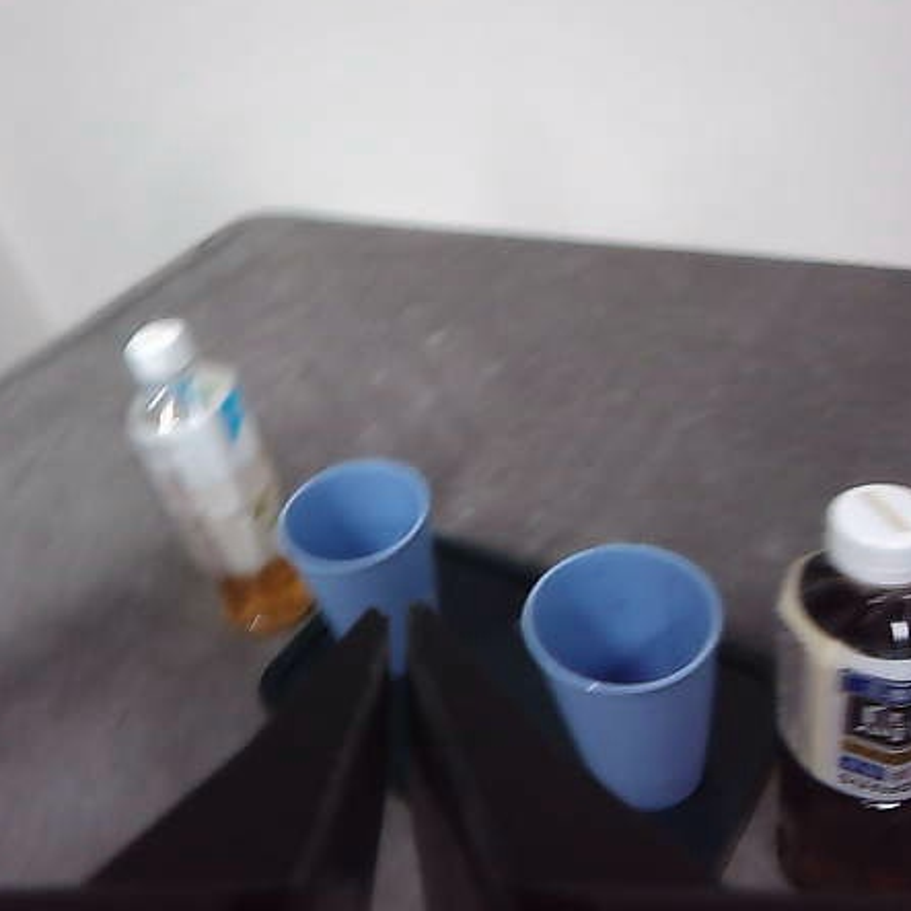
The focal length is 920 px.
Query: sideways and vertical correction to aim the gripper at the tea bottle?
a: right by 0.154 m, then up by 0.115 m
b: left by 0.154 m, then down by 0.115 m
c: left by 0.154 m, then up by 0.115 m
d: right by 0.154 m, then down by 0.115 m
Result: d: right by 0.154 m, then down by 0.115 m
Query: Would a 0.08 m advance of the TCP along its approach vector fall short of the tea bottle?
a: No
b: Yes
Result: b: Yes
